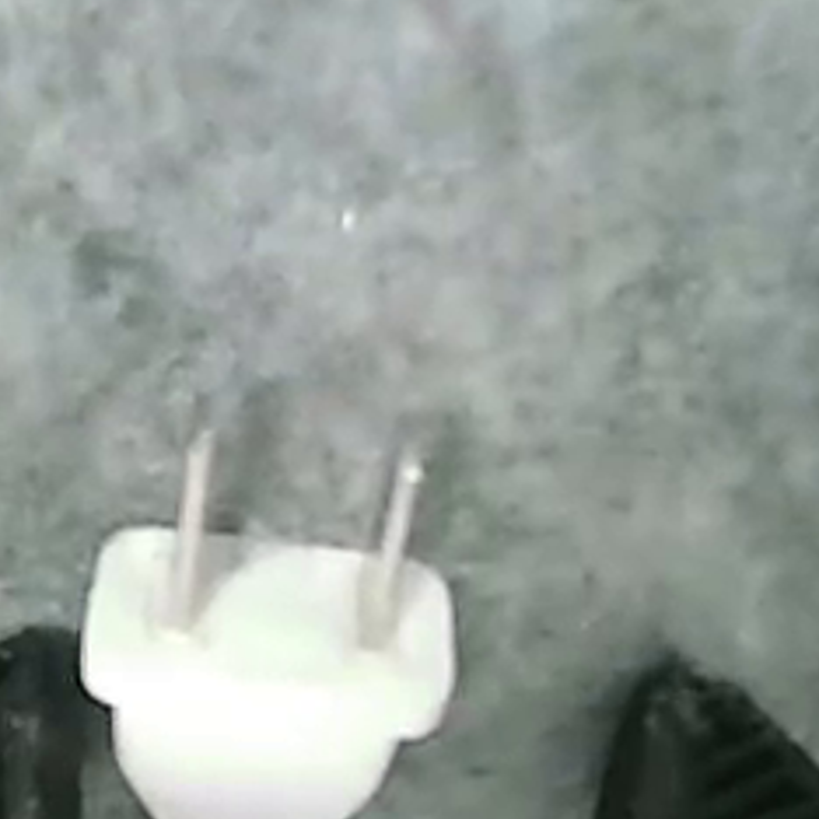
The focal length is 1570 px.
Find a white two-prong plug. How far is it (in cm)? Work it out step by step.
Position in the image: (264, 673)
Opposite edges: (116, 738), (452, 656)
Size in the image = √((452 - 116)² + (738 - 656)²) = 346 px
Actual size ≈ 2.4 cm
Distance = focal length × actual size / size in the image = 1570 × 2.4 / 346 = 10.9 cm
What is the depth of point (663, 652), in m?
0.115
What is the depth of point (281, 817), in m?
0.111
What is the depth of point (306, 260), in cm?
10.3
